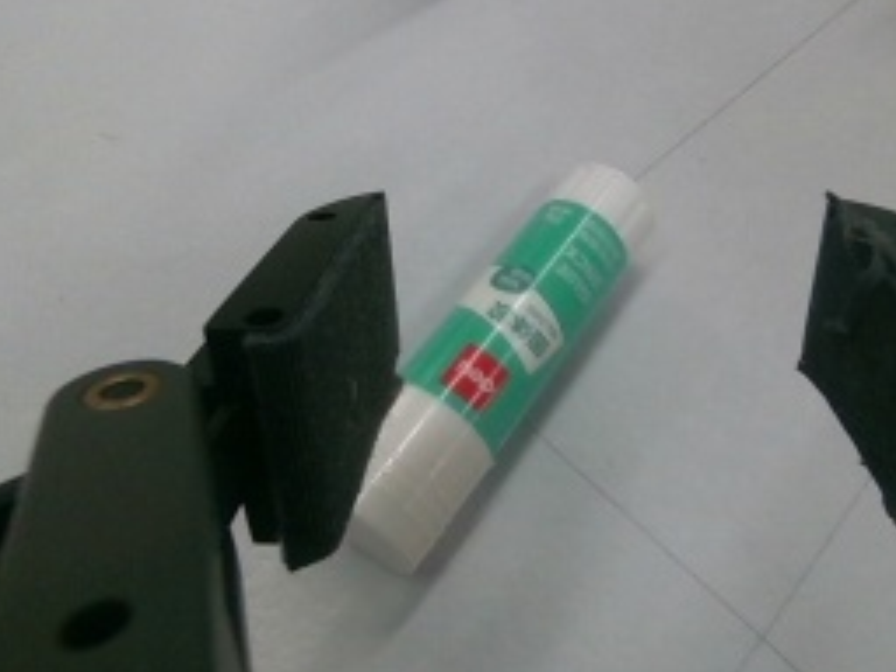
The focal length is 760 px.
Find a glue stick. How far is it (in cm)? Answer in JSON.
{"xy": [523, 365], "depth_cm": 14.8}
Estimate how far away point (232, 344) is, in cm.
7.7
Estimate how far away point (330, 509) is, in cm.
8.5
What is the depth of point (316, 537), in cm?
8.5
